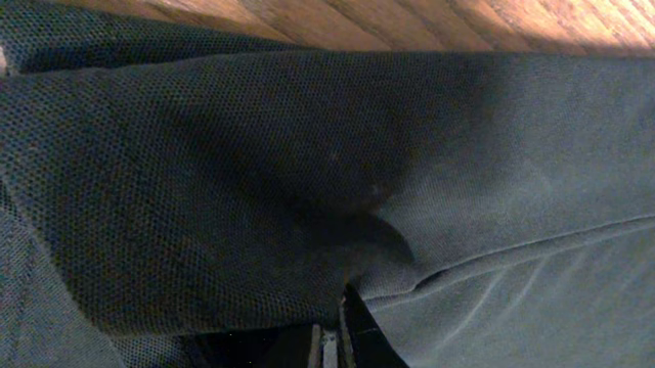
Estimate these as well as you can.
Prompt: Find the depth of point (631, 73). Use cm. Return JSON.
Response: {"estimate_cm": 13.2}

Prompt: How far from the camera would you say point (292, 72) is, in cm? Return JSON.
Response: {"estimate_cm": 8.3}

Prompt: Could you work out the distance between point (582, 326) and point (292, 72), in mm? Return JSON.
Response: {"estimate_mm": 211}

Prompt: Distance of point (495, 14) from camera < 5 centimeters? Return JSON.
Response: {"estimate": false}

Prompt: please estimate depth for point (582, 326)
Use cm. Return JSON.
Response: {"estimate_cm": 18.4}

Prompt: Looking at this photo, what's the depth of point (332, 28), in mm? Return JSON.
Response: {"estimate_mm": 102}

